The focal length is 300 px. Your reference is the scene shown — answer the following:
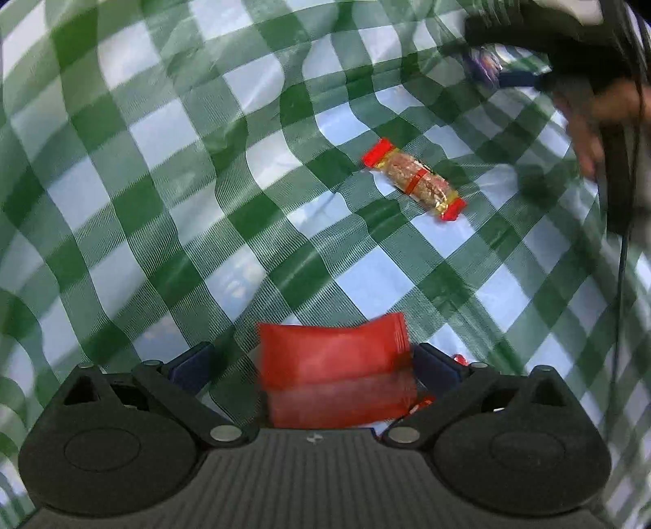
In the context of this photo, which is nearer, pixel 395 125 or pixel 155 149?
pixel 155 149

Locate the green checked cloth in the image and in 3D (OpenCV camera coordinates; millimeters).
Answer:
(163, 163), at (-84, -59, 142)

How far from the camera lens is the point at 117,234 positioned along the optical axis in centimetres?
13.9

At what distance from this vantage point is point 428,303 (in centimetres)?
15.8

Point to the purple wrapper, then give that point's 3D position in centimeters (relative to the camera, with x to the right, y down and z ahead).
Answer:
[482,61], at (15.9, -20.3, 20.6)

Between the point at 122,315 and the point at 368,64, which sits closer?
the point at 122,315

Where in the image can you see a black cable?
(619, 285)

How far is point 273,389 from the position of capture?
0.140 m

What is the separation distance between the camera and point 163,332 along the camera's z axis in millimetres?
156

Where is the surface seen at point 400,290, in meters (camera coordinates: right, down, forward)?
(0.045, 0.010, 0.161)

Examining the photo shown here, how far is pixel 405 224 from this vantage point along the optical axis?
0.573 ft

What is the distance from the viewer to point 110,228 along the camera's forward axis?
0.136 metres

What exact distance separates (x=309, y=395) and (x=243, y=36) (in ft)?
0.668

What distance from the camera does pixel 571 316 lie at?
150 millimetres

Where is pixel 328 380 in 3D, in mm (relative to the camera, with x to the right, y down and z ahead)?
(6, 52, 141)

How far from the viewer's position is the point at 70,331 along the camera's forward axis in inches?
5.18

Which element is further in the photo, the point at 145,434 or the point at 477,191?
the point at 477,191

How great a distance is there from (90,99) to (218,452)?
166 mm

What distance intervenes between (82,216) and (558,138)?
38.3 cm

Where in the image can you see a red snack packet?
(334,366)
